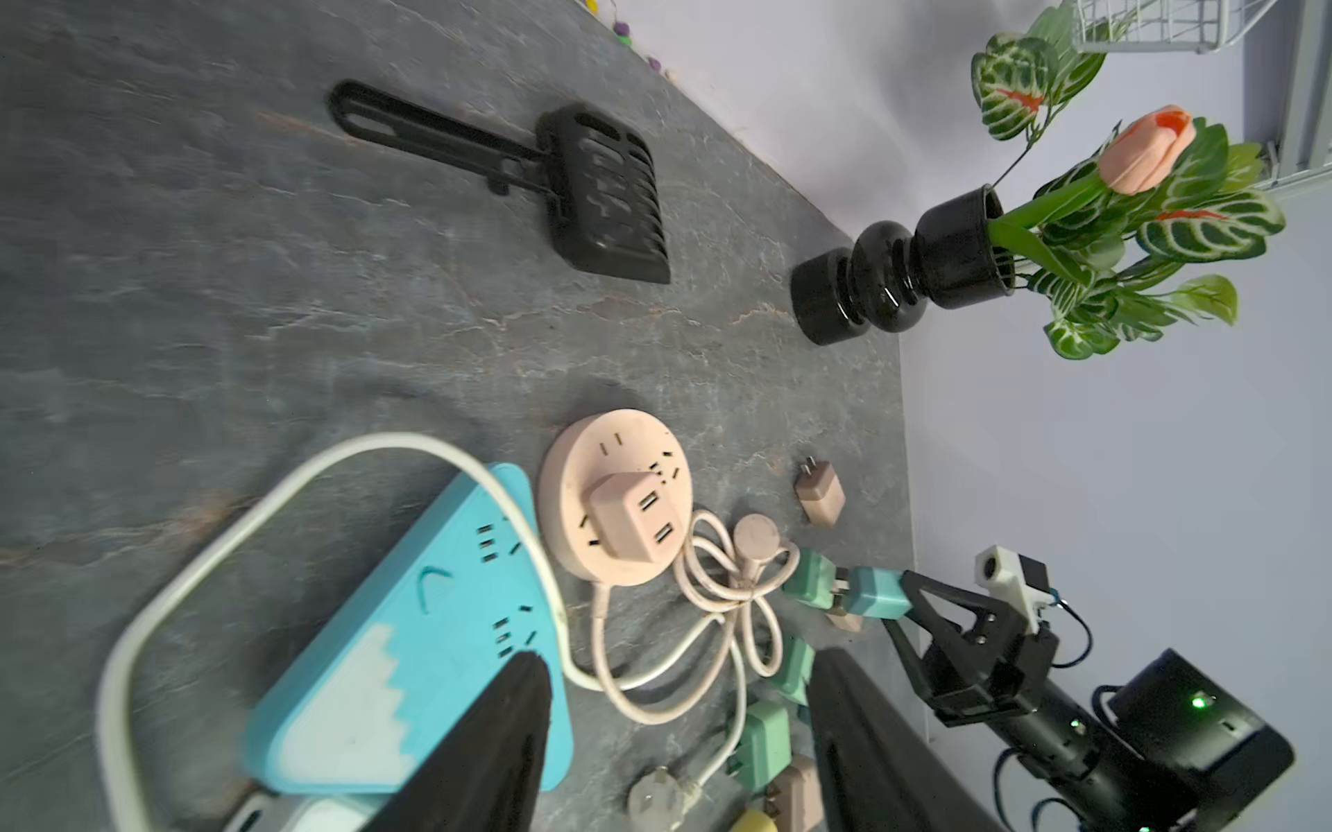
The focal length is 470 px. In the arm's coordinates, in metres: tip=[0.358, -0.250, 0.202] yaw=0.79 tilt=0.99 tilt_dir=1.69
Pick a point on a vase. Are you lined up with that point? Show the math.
Vase: at (867, 284)
Going straight down, the gripper lands at: (671, 674)
Error right in the image ≈ 0.338 m
Error up in the image ≈ 0.240 m
Image right, in the arm's axes = (cos(yaw), sin(yaw)) = (cos(0.79), sin(0.79)) = (0.704, 0.710)
Image up, in the arm's axes = (-sin(yaw), cos(yaw)) = (-0.710, 0.704)
Move = error right × image right + error up × image up = 0.338 × (0.704, 0.710) + 0.240 × (-0.710, 0.704) = (0.068, 0.409) m
Target = tip + move = (0.358, -0.250) + (0.068, 0.409) = (0.426, 0.159) m
Length of the move = √(0.068² + 0.409²) = 0.415 m
Lined up (within 0.02 m)? 0.415 ≥ 0.02, so no
